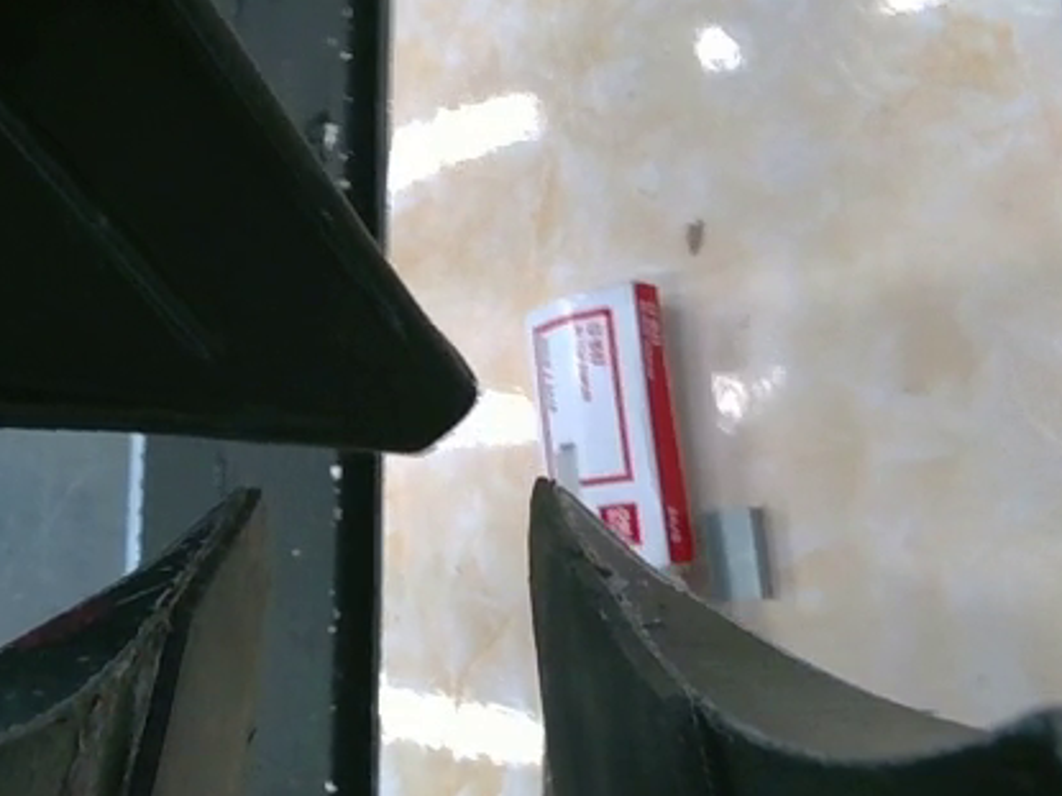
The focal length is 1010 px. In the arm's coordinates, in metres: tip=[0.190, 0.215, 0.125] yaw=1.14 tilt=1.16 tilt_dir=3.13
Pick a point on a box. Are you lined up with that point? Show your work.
Box: at (610, 436)
Spot straight below the gripper: (744, 507)
Gap right in the image ≈ -0.027 m
Gap up in the image ≈ 0.017 m
Image right, in the arm's axes = (cos(yaw), sin(yaw)) = (cos(1.14), sin(1.14)) = (0.418, 0.909)
Image up, in the arm's axes = (-sin(yaw), cos(yaw)) = (-0.909, 0.418)
Move = gap right * image right + gap up * image up = -0.027 * (0.418, 0.909) + 0.017 * (-0.909, 0.418) = (-0.027, -0.017) m
Target = tip + move = (0.190, 0.215) + (-0.027, -0.017) = (0.163, 0.198) m
Distance to move = sqrt((-0.027)^2 + (-0.017)^2) = 0.032 m
Lined up (within 0.02 m)? 0.032 >= 0.02, so no
